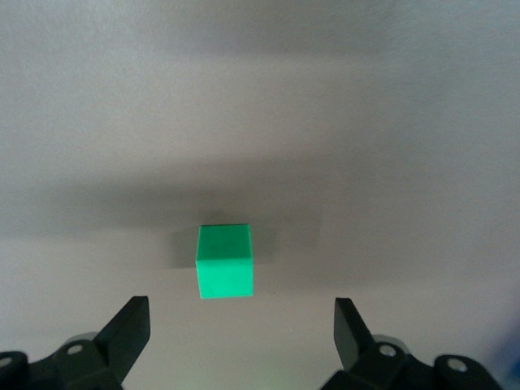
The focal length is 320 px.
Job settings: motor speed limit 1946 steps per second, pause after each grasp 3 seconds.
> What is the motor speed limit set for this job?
1946 steps per second
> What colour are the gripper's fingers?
The gripper's fingers are black.
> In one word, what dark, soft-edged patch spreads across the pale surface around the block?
Shadow
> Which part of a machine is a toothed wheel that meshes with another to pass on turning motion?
A gear is a toothed wheel that meshes with another to pass on turning motion.
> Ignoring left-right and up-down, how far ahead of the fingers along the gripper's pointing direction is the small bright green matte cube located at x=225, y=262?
0.016 m
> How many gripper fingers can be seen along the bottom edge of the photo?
Two gripper fingers can be seen.
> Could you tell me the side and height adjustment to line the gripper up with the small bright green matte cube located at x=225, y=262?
0.011 m to the left and 0.025 m up
